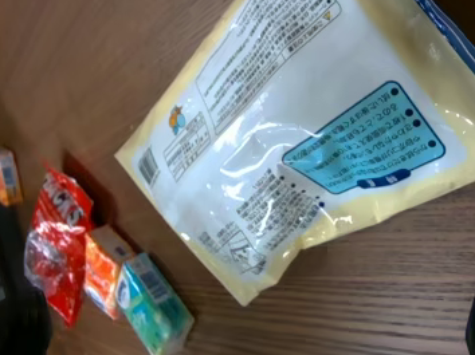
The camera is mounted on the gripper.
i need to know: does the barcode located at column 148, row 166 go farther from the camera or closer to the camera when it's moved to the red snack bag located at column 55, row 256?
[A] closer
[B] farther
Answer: B
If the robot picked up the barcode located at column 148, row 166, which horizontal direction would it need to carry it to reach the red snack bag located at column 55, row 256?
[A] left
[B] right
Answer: A
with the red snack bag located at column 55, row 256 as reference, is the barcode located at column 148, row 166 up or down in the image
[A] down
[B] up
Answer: B
